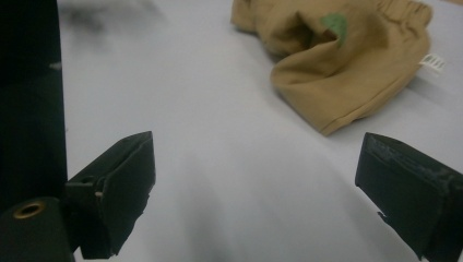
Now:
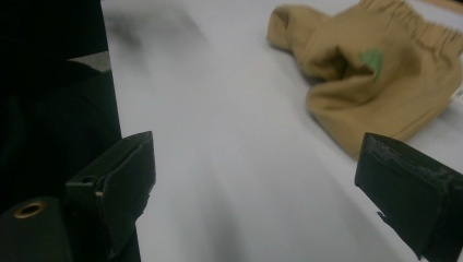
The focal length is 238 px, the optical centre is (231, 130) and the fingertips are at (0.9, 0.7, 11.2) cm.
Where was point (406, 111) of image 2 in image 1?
[375, 80]
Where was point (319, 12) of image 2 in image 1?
out of view
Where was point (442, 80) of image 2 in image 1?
[410, 50]
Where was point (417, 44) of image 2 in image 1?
[383, 16]
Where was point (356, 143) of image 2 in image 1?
[324, 117]
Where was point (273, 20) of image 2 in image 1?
[237, 2]
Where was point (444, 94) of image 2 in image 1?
[413, 60]
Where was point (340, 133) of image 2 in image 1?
[306, 107]
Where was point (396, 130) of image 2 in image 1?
[366, 98]
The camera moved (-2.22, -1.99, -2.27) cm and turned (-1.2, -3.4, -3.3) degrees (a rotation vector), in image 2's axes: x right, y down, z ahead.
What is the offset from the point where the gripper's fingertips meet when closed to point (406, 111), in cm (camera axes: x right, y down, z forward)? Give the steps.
Match in image 1: (375, 80)
Lens distortion: small
Corrected for the turn = (375, 80) rotated by (1.2, 3.4, 3.3) degrees = (399, 82)
Parallax in y = 82 - 111 = -29 px
Pixels from centre = 82 - 130 = -48 px
Depth = (focal length * move down - pixels from centre * move ahead) / parallax = (238 * (-1.99) - (-48) * (-2.27)) / (-29) = (-473.62 - 108.96) / (-29) = -582.58 / (-29) = 20.1 cm
Right of the camera = (x - centre x) * depth / focal length = (406 - 231) * 20.1 / 238 = 14.8 cm
Down from the camera = (y - centre y) * depth / focal length = (111 - 130) * 20.1 / 238 = -1.6 cm
From the fingertips = (right, down, depth) - fingertips = (14.8, -1.6, 20.1) - (0.9, 0.7, 11.2) = (13.9, -2.3, 8.9) cm
Between the fingers? no
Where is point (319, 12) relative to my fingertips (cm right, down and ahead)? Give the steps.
Match in image 1: out of view, so can't triangulate
Depth by eye ≈ 28.0 cm
Right of the camera ≈ 10.5 cm
Down from the camera ≈ -14.0 cm
From the fingertips = (right, down, depth) - fingertips = (10.5, -14.0, 28.0) - (0.9, 0.7, 11.2) = (9.6, -14.7, 16.8) cm
Between the fingers? no
